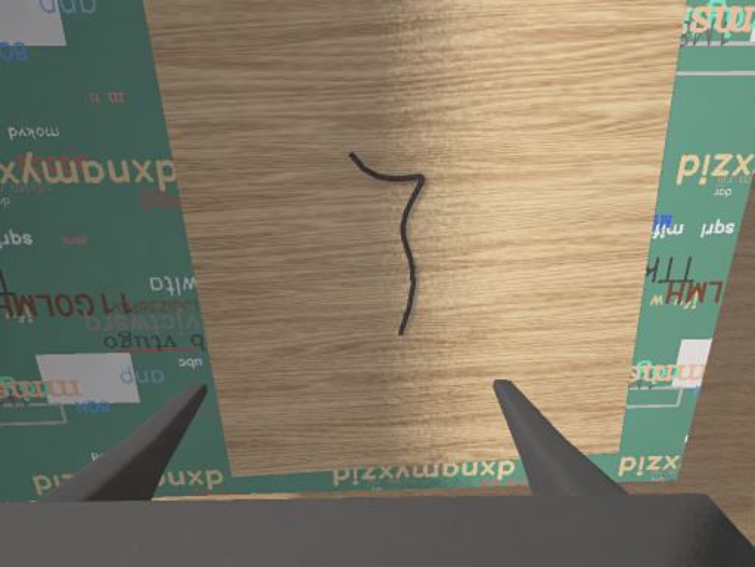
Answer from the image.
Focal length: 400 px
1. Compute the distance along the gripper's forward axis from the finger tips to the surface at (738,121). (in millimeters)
213 mm
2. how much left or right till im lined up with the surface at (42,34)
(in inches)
left 8.5 in
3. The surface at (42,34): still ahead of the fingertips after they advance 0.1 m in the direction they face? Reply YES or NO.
YES
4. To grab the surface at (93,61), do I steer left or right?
left
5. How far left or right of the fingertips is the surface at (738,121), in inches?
right 11.0 in
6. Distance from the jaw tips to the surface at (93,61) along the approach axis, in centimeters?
20.1 cm
